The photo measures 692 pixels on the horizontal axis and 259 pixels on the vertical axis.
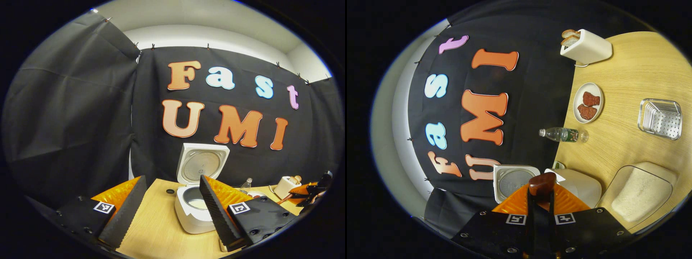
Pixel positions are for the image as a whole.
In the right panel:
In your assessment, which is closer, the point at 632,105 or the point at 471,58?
the point at 632,105

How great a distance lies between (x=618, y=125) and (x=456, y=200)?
141.3 centimetres

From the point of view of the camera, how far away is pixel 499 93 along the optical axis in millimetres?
661

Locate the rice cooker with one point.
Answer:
(581, 185)

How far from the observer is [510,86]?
651mm

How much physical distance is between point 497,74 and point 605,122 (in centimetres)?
64.2

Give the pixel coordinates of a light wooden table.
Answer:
(642, 65)

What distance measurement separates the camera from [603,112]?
0.355m

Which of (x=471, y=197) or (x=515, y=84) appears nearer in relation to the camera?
(x=515, y=84)

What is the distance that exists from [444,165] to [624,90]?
4.195ft

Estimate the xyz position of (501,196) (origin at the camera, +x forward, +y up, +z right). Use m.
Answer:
(0.443, -0.338, -0.096)

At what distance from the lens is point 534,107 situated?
27.62 inches

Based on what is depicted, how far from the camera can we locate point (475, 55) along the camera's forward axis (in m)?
0.561

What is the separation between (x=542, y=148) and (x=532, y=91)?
1.454ft

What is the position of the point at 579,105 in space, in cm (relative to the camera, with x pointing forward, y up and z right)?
(50.9, 13.9, 29.2)

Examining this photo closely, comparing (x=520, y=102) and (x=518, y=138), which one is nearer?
(x=520, y=102)

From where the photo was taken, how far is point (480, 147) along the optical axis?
0.772 m

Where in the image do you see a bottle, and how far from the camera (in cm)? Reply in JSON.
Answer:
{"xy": [561, 134], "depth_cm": 41.9}

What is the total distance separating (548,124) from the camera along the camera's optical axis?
741 millimetres

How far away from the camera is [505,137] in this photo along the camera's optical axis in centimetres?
75.6
